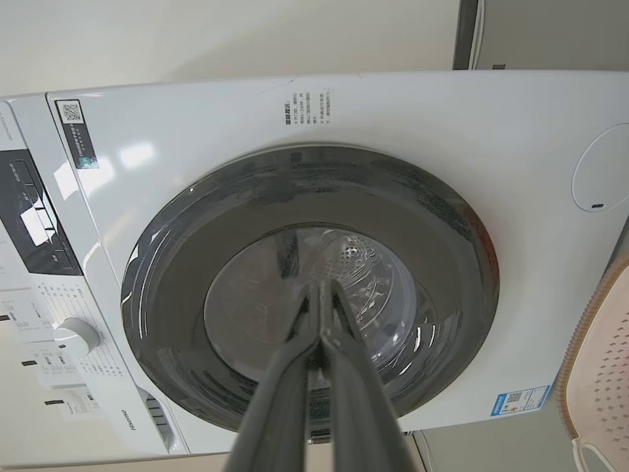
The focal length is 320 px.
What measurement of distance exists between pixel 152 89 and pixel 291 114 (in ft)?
0.47

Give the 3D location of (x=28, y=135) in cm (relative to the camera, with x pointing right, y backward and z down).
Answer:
(-31.9, -35.6, -11.2)

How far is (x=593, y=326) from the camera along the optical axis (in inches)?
14.86

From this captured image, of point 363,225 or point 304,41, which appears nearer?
point 363,225

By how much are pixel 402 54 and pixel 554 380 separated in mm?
810

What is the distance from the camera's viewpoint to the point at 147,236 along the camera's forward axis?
36.4cm

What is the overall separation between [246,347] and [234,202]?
26.0 cm

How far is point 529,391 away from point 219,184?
66.1 centimetres

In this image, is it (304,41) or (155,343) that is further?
(304,41)

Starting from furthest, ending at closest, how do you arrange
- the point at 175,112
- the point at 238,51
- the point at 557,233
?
the point at 238,51 > the point at 557,233 > the point at 175,112

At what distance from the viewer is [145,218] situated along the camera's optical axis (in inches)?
15.33

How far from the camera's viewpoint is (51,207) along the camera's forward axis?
0.40 meters

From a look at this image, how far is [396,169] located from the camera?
0.35 meters

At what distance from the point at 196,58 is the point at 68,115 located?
53.6 cm

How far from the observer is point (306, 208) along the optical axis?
369mm

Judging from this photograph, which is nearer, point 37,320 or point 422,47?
point 37,320

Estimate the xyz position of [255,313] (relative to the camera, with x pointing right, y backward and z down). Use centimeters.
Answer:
(-9.2, -48.7, 11.9)

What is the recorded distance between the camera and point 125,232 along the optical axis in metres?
0.40

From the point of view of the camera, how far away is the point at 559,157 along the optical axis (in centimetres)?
39.5

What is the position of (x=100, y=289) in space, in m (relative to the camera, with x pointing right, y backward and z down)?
(-0.299, -0.439, 0.075)

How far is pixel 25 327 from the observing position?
0.52 metres

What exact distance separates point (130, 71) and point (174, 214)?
2.066ft

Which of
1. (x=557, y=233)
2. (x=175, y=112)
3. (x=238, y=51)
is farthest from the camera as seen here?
(x=238, y=51)
